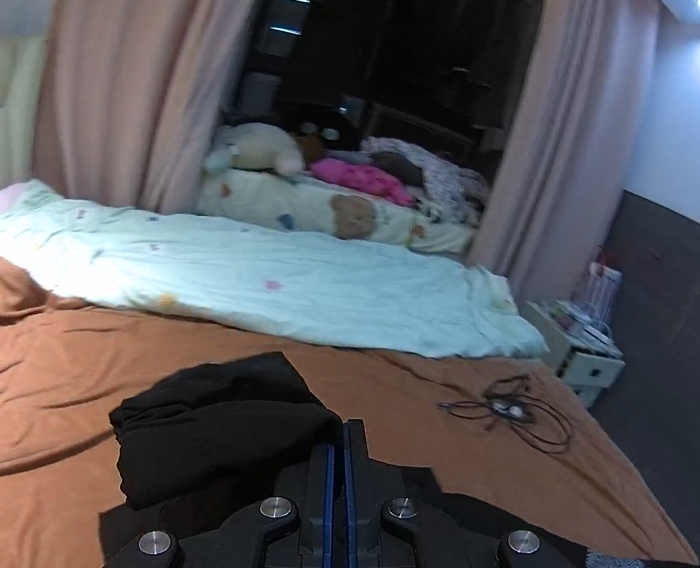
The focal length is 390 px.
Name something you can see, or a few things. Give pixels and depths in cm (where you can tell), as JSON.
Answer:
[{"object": "white nightstand", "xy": [584, 347], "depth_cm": 134.8}, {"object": "tangled black cable", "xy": [508, 410]}, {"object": "pale green quilt", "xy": [268, 284], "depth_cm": 93.3}, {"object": "pink curtains", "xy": [130, 50], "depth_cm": 96.1}]

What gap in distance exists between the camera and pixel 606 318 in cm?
149.7

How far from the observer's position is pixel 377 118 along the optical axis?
1.910 metres

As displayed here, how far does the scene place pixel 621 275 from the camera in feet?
4.947

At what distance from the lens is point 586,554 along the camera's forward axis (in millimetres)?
432

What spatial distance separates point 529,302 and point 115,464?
1.594 metres

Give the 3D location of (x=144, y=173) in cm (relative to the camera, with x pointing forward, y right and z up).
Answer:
(117.9, -70.3, 40.4)

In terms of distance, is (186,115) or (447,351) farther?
(186,115)

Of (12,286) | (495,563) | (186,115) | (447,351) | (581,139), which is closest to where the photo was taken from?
(495,563)

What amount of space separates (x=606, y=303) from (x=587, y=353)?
325mm

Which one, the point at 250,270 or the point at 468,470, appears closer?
the point at 468,470

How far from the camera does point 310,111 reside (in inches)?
63.62

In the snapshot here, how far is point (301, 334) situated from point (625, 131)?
1733 mm

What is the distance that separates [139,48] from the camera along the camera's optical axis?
0.965 meters

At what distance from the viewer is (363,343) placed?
0.841m

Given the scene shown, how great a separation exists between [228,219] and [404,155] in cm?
78.6

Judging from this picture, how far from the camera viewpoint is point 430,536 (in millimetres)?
63

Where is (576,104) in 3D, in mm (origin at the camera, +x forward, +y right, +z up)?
(1251, 909, 744)
